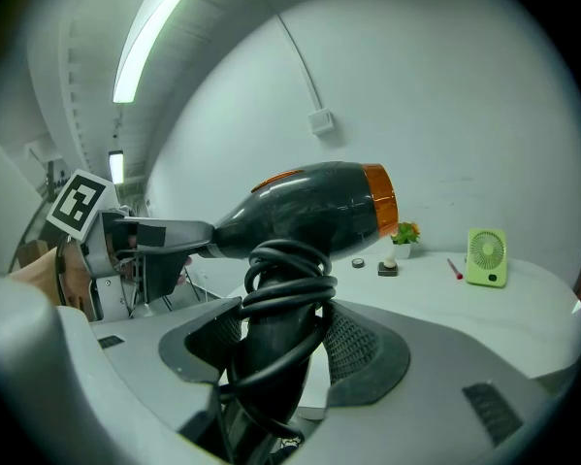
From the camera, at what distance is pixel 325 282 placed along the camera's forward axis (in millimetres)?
98

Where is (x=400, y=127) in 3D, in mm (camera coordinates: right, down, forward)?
(376, -351, 369)

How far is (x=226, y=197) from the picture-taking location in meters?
0.90

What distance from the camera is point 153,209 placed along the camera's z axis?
2066 mm

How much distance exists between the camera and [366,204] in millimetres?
102

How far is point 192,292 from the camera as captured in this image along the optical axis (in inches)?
79.89

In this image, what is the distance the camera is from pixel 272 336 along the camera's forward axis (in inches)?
3.31

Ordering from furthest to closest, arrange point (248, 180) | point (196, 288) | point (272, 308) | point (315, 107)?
point (196, 288), point (248, 180), point (315, 107), point (272, 308)

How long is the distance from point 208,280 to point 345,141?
6.188 ft

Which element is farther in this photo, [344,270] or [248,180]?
[248,180]

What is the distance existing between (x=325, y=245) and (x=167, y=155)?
1942 mm

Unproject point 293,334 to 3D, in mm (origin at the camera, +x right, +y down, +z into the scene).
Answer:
(2, 66, 85)

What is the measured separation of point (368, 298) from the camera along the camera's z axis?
1.251 feet

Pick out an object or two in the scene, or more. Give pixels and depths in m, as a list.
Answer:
- small potted plant [403, 237]: 0.438 m
- handle [274, 343]: 0.082 m

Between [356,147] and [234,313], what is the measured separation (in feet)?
1.96

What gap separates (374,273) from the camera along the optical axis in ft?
1.55

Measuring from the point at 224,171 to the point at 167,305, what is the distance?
2040mm

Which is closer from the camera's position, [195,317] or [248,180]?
[195,317]
